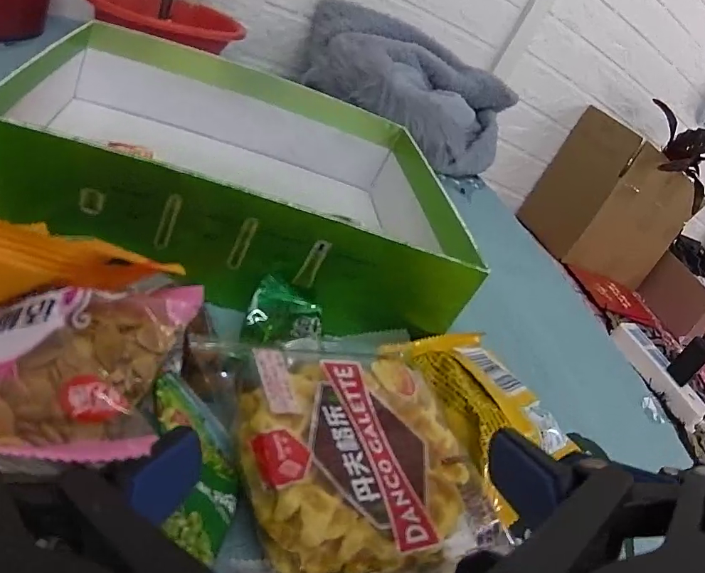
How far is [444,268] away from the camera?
0.904 ft

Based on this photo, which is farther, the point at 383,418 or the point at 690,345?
the point at 690,345

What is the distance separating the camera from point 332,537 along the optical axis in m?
0.154

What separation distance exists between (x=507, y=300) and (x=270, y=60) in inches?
18.05

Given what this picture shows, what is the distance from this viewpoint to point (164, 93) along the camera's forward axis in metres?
0.387

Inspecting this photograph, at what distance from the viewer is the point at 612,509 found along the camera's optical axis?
74 mm

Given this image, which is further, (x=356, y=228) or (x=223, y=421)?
(x=356, y=228)

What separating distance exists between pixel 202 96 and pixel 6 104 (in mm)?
189

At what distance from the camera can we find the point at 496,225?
580 millimetres

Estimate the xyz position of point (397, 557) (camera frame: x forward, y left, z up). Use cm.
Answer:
(15.7, -1.5, -8.9)

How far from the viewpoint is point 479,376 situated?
0.263 m

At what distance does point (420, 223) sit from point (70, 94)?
291 mm

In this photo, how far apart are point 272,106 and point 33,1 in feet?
1.035

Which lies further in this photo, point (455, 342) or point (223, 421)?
point (455, 342)

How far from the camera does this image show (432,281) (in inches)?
11.00

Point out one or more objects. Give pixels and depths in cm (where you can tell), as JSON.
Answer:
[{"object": "pink-edged chip bag", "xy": [53, 388], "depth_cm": 11.3}, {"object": "green pea packet", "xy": [195, 495]}, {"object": "open green box", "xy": [195, 230], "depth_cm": 24.0}, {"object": "orange packet", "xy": [40, 259], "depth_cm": 12.7}, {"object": "yellow packet", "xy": [489, 394], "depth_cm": 25.6}]

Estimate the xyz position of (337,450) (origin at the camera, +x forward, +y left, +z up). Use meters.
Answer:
(0.179, 0.005, -0.057)

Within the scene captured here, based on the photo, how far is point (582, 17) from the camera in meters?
0.716
